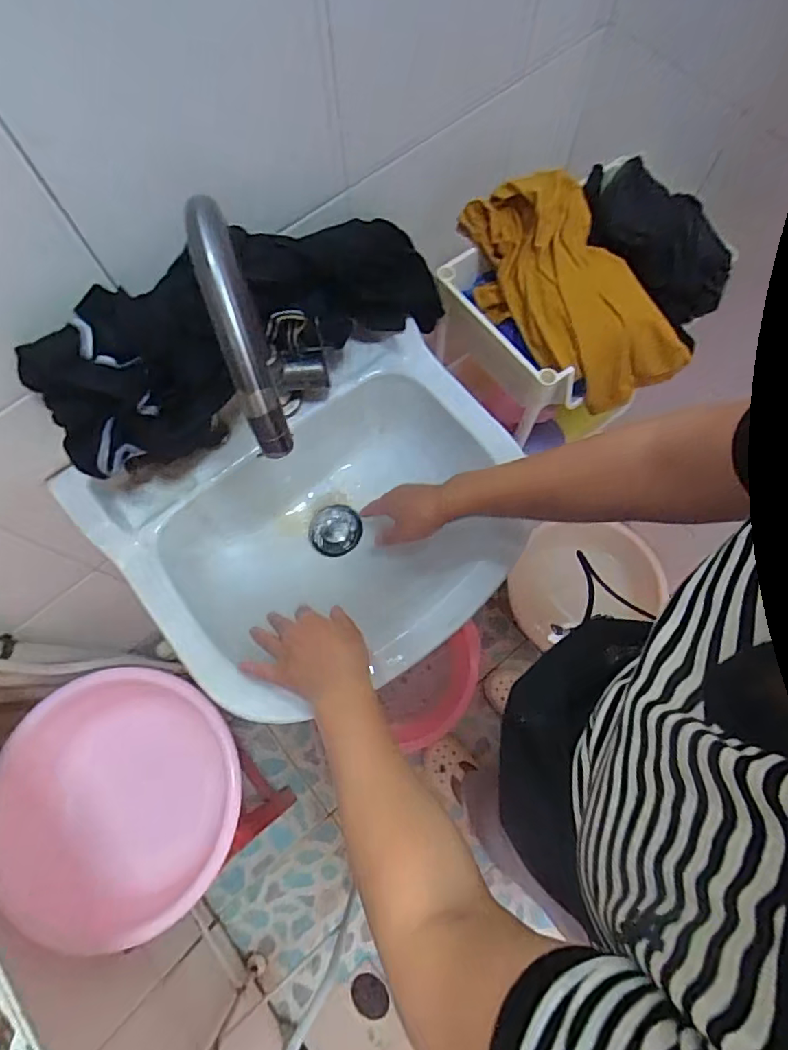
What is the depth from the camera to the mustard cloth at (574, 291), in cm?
69.4
